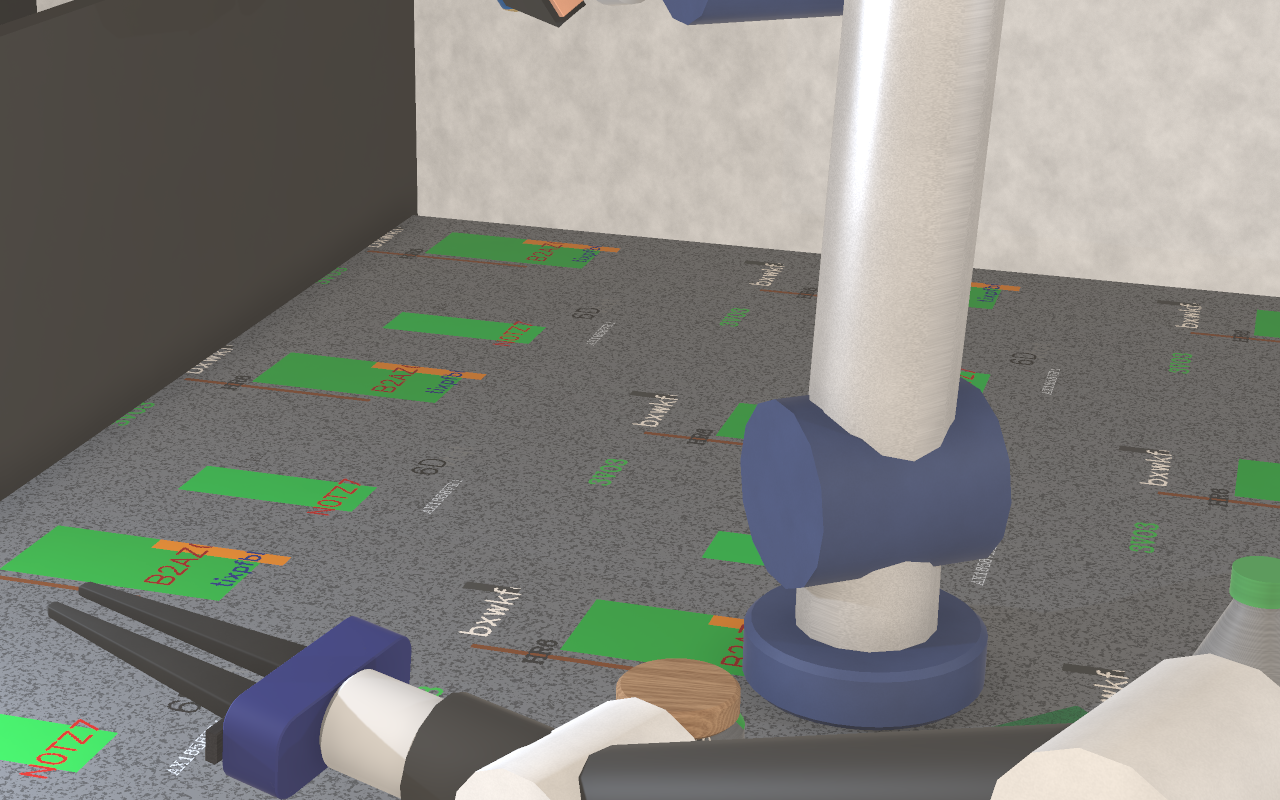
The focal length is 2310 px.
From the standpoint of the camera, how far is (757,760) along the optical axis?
0.804 metres

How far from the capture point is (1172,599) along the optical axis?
142.1 centimetres

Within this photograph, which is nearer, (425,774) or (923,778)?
(923,778)

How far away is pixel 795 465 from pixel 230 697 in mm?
381

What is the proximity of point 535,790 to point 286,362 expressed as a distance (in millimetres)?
981

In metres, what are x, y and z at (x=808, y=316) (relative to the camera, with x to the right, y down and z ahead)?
(0.142, -0.070, 1.941)

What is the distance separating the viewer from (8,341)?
152.6cm

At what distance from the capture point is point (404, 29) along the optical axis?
214.4 cm

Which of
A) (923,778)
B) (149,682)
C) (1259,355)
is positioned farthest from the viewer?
(1259,355)

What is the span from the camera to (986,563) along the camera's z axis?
1468mm

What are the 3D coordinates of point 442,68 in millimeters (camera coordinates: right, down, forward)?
(-393, -659, 4591)

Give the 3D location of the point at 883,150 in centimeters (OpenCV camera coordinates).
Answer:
(12.2, -12.5, 115.7)

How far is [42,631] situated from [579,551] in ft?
1.105

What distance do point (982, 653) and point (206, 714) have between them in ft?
1.405

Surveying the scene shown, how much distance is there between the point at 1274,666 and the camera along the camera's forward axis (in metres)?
1.049

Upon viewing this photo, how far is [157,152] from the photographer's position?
1.700 metres

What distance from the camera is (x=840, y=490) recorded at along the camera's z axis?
121.1cm

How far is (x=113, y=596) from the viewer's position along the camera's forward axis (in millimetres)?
1027

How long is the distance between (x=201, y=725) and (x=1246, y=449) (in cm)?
80.4

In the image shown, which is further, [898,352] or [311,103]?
[311,103]

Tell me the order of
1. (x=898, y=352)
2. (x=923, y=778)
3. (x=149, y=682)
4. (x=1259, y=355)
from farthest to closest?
(x=1259, y=355) → (x=149, y=682) → (x=898, y=352) → (x=923, y=778)

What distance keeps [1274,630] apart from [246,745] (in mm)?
464
